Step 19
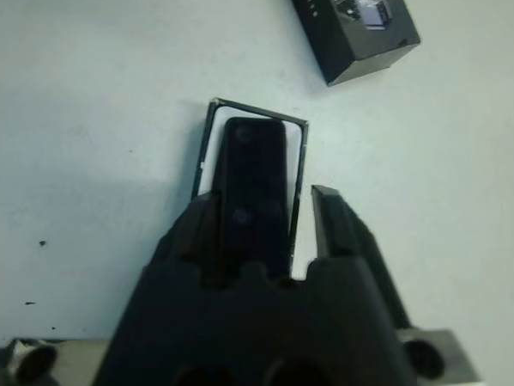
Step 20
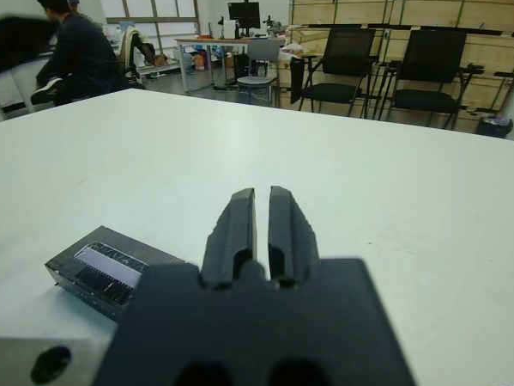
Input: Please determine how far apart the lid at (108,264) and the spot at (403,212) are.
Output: about 313 millimeters
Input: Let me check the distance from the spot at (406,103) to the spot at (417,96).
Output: about 163 millimeters
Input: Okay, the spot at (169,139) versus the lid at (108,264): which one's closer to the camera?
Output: the lid at (108,264)
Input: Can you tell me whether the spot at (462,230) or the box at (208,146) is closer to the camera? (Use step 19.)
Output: the box at (208,146)
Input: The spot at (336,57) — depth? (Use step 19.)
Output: about 146 millimeters
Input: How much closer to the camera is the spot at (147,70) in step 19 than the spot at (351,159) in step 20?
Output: 287 millimeters
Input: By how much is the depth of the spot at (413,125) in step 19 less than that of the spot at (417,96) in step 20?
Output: 2055 millimeters
